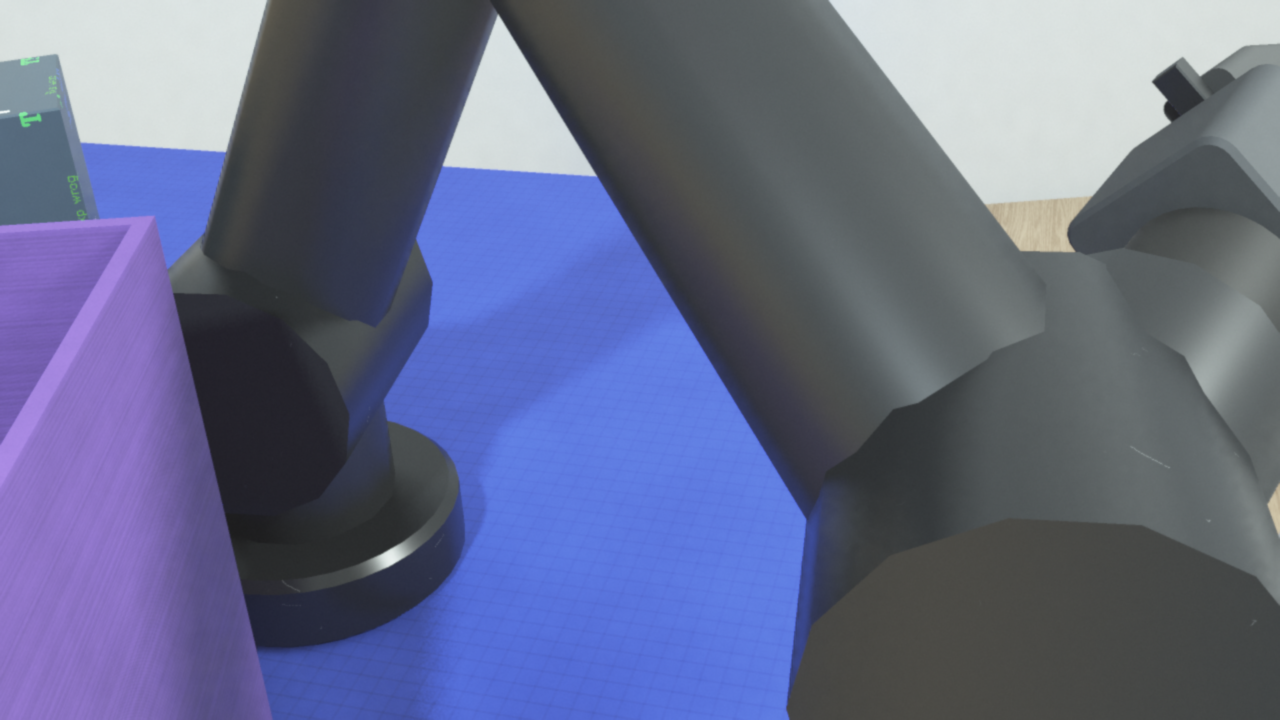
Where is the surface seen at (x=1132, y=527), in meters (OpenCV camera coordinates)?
(0.086, 0.029, 0.248)

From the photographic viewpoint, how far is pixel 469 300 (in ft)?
2.80

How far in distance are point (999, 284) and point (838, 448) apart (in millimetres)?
51

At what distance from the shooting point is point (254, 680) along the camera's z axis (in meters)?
0.51

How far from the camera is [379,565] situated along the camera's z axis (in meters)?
0.58

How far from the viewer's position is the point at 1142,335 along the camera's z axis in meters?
0.32

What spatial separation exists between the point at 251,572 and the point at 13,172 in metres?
0.18

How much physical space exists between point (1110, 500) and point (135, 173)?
93.6 centimetres

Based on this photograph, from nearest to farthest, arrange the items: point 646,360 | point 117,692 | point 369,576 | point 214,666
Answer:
point 117,692 < point 214,666 < point 369,576 < point 646,360

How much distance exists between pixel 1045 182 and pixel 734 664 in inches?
106.60

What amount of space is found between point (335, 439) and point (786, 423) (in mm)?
263

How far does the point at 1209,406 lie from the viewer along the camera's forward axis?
0.30 metres

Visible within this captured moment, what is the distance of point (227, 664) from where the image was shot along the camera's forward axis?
47.7cm

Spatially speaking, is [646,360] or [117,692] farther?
[646,360]

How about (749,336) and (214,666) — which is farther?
(214,666)

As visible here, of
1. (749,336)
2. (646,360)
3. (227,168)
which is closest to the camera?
(749,336)

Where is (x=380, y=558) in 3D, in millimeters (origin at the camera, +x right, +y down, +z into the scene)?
(-106, 81, 583)

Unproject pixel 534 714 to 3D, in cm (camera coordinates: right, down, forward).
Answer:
(-4.1, 13.7, 55.0)

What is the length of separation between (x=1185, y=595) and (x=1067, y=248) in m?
2.77

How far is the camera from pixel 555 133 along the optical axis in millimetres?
2942

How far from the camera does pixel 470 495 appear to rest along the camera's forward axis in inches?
26.70

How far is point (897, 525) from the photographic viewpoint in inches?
10.48

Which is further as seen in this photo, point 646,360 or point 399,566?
point 646,360
